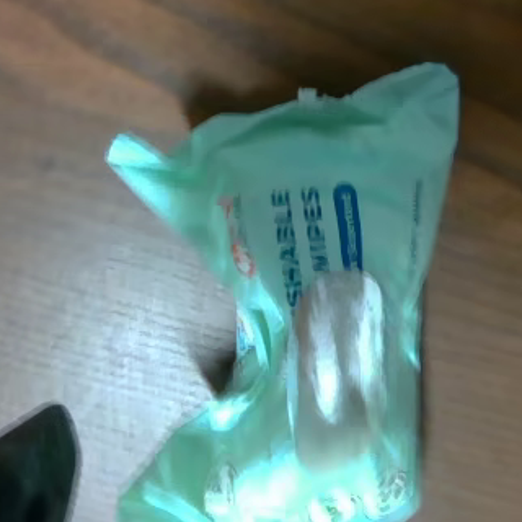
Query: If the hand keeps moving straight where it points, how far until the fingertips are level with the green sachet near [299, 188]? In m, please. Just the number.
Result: 0.032
